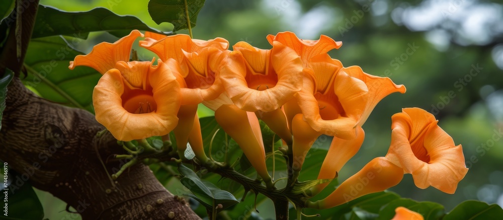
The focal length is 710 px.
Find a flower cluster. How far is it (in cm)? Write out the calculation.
Location: (271, 99)
Endpoints: (72, 63), (462, 154)
Span in pixels = sqrt((462 - 72)^2 + (154 - 63)^2) = 400 px
True span: about 22.2 cm
Distance from the camera = focal length * true span / span in pixels = 710 * 22.2 / 400 = 39.4 cm
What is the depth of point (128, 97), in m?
0.402
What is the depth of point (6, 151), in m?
0.465
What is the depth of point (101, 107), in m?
0.371
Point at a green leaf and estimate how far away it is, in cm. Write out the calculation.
Location: (85, 23)
Endpoints: (35, 22), (171, 32)
Span in pixels = sqrt((171 - 35)^2 + (32 - 22)^2) = 136 px
True span: about 10.1 cm
Distance from the camera = focal length * true span / span in pixels = 710 * 10.1 / 136 = 52.7 cm
